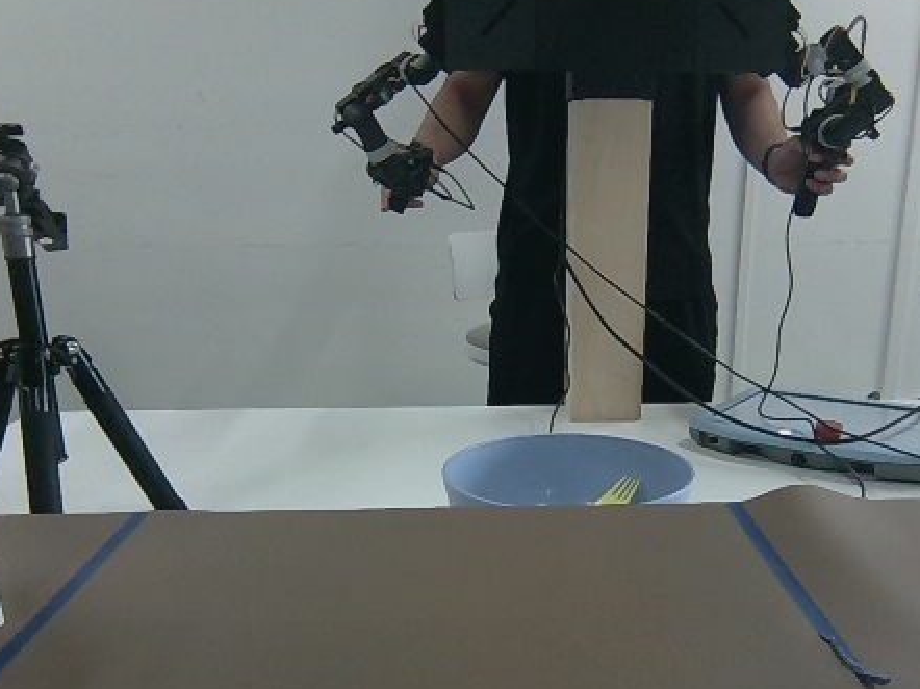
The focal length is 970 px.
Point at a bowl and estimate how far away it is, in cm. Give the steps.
Location: (531, 469)
Edge pixels: (444, 469), (692, 469)
Span in pixels = 692 - 444 = 248 px
Actual span ≈ 19.5 cm
Distance = focal length * actual span / span in pixels = 970 * 19.5 / 248 = 76.3 cm
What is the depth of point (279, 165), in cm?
232.6
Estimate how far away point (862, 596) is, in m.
0.524
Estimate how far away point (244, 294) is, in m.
2.416
